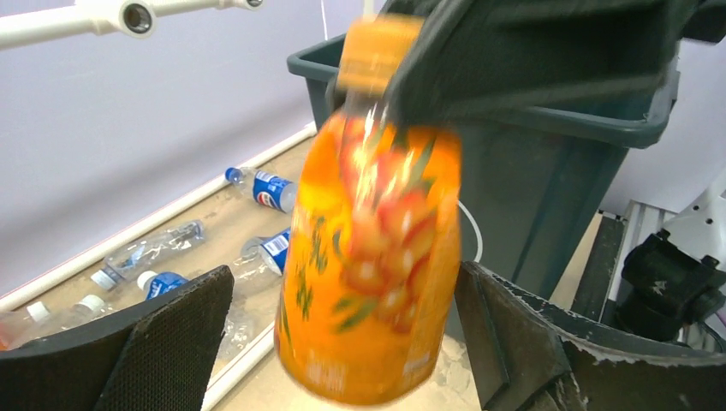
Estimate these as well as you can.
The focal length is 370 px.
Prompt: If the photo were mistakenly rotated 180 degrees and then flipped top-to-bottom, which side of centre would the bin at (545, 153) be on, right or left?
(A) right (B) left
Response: (B)

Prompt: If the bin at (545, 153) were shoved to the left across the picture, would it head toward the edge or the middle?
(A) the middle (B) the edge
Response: (A)

